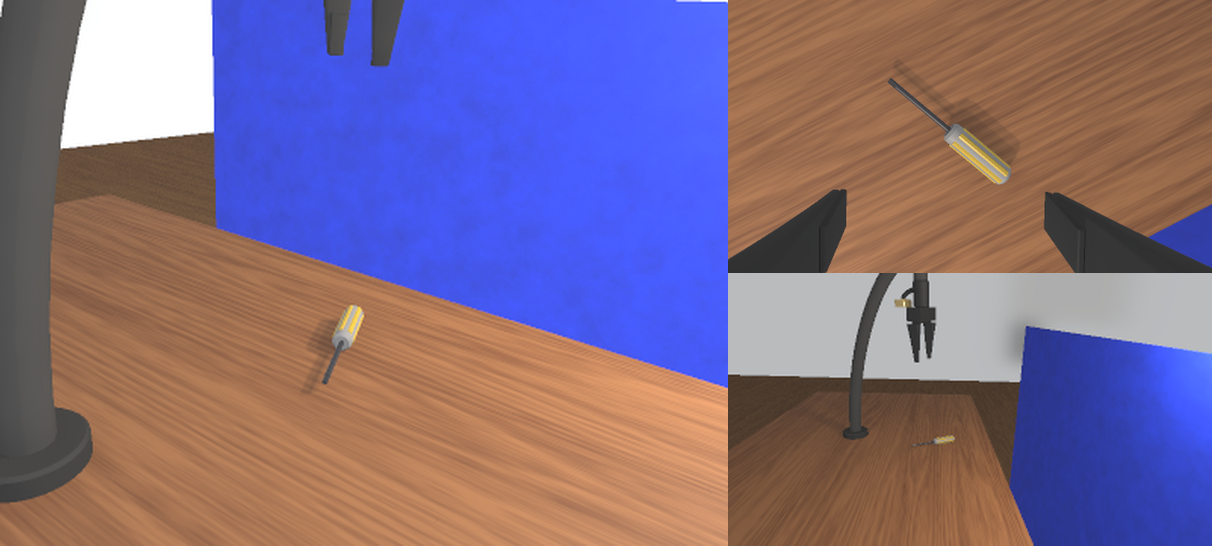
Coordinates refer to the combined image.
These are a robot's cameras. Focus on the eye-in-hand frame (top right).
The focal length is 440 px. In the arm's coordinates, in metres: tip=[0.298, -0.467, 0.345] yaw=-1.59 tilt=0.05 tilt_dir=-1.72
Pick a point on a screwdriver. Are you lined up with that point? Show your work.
Screwdriver: pixel (966, 144)
Where the gripper would land: (915, 106)
Error right in the image ≈ 0.052 m
Error up in the image ≈ -0.038 m
Image right, in the arm's axes = (cos(yaw), sin(yaw)) = (cos(-1.59), sin(-1.59)) = (-0.019, -1.000)
Image up, in the arm's axes = (-sin(yaw), cos(yaw)) = (1.000, -0.019)
Move = error right × image right + error up × image up = 0.052 × (-0.019, -1.000) + (-0.038) × (1.000, -0.019) = (-0.039, -0.051) m
Goal = tip + move = (0.298, -0.467) + (-0.039, -0.051) = (0.259, -0.518) m
Length of the move = √((-0.039)² + (-0.051)²) = 0.064 m
Lined up (within 0.02 m)? 0.064 ≥ 0.02, so no
